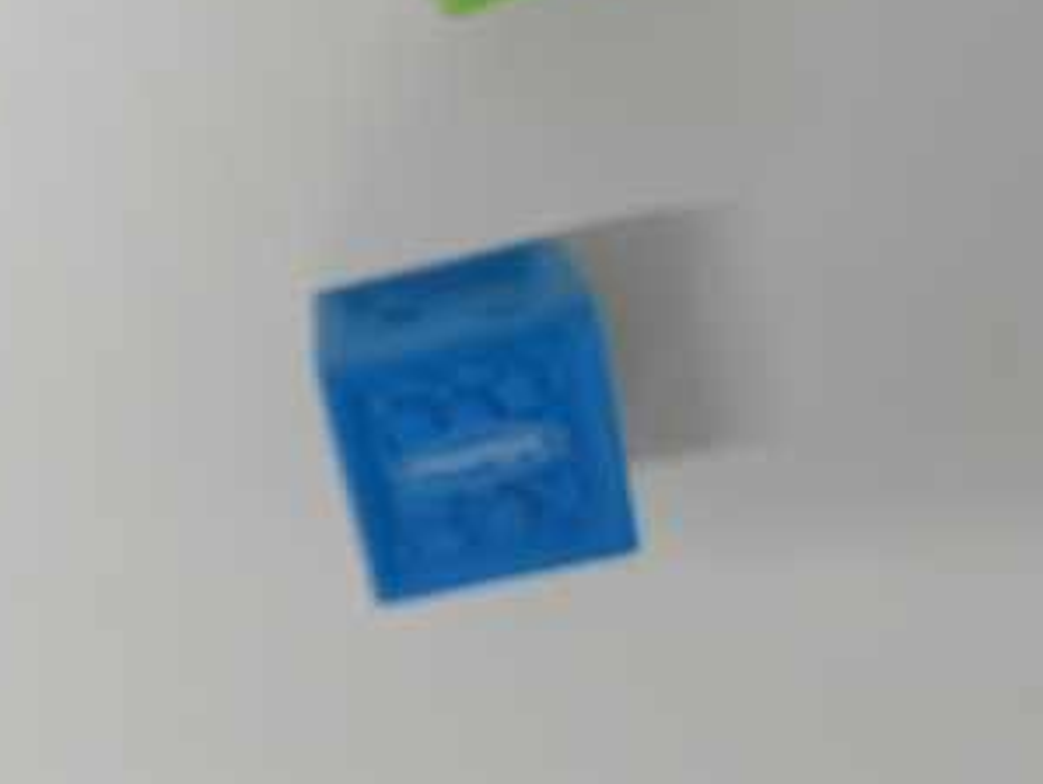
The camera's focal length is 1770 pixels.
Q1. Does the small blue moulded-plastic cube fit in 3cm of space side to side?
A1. No

